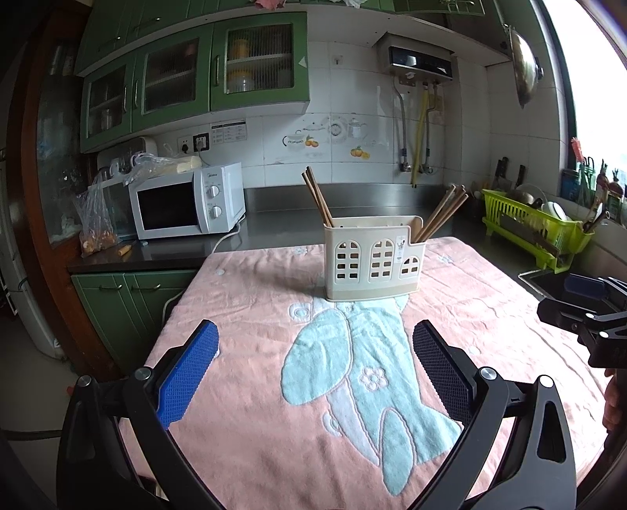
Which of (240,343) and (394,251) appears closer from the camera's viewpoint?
(240,343)

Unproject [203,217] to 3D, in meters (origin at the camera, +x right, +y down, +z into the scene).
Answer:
(-0.403, -0.131, 0.797)

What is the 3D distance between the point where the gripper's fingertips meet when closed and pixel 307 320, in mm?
279

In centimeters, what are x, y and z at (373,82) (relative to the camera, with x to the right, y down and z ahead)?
(28.8, -86.0, 96.9)

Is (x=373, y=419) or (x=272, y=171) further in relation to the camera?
(x=272, y=171)

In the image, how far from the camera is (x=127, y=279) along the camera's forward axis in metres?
0.686

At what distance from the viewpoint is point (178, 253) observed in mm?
725

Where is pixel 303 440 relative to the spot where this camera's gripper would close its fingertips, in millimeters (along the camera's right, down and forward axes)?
(-13, 165, 72)

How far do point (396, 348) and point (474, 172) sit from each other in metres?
1.174

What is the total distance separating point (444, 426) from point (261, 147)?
119.4cm

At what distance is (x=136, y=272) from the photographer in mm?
684

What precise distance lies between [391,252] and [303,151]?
0.864 metres

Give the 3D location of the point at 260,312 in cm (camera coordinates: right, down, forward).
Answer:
(-9.9, 10.5, 41.5)

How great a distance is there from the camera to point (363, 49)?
88.6 cm

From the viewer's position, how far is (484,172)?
1042 mm

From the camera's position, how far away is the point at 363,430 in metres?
0.212

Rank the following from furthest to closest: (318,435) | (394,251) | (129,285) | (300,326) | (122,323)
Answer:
(122,323)
(129,285)
(394,251)
(300,326)
(318,435)

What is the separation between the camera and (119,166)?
32.48 inches

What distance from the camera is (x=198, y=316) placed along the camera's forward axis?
397 mm

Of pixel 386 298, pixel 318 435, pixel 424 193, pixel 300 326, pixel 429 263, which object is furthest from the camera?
pixel 424 193

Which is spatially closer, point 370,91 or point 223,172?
point 223,172

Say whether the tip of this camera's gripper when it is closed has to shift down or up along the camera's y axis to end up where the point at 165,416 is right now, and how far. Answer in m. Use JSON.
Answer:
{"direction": "down", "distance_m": 0.019}

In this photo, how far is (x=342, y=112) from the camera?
1034 mm

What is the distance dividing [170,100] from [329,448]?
108.7 cm

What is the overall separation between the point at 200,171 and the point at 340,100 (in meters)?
0.744

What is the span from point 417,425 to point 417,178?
123.4cm

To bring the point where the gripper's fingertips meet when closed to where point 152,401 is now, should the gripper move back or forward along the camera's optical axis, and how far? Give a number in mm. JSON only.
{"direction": "back", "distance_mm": 76}
